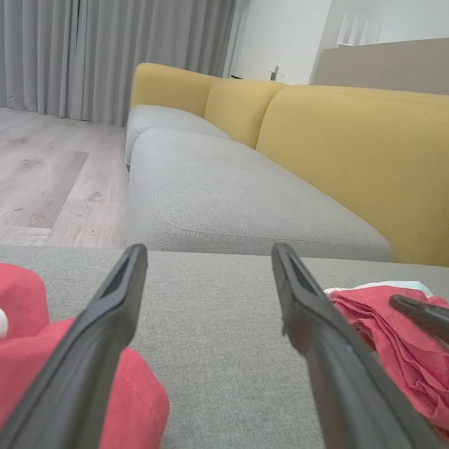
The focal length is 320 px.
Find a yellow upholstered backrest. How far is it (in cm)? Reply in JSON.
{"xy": [443, 166], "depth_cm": 67.3}
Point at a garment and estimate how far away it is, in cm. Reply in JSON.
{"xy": [434, 374], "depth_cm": 21.3}
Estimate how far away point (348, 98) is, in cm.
103.6
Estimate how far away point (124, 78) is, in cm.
312.4
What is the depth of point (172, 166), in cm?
86.1
